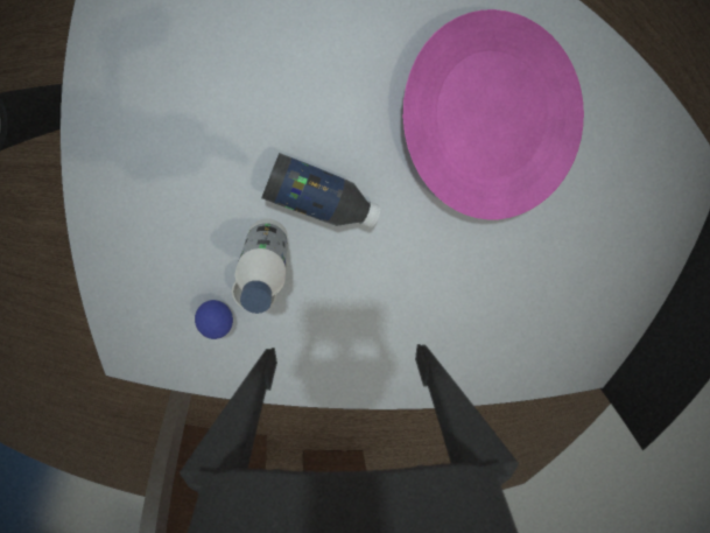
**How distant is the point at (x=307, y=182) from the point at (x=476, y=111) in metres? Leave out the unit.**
0.230

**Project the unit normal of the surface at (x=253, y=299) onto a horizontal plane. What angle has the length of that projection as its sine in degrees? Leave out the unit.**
0

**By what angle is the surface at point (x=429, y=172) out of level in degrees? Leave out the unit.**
30

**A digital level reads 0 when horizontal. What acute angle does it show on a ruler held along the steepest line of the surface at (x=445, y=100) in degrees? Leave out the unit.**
0

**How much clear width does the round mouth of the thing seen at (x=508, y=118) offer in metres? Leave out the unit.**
0.272

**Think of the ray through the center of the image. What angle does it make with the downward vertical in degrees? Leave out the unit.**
32

